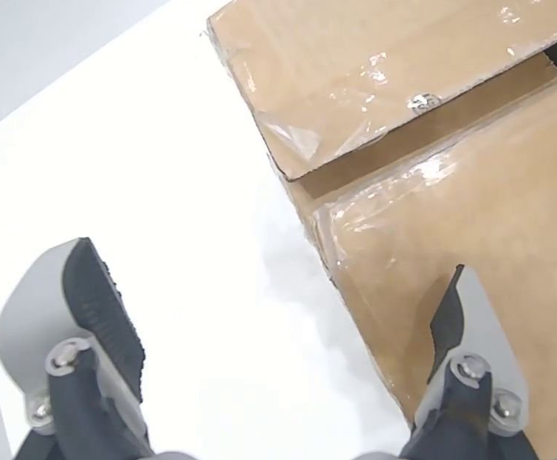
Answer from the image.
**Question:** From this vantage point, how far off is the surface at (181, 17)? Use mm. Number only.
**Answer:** 409

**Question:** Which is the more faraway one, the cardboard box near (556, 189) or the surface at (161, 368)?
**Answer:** surface at (161, 368)

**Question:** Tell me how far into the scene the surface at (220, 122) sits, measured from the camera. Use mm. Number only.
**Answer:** 368

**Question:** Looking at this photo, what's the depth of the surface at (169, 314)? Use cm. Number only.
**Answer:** 33.9

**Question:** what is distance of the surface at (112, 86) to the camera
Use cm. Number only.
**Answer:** 41.7

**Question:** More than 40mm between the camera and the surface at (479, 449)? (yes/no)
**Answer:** Yes

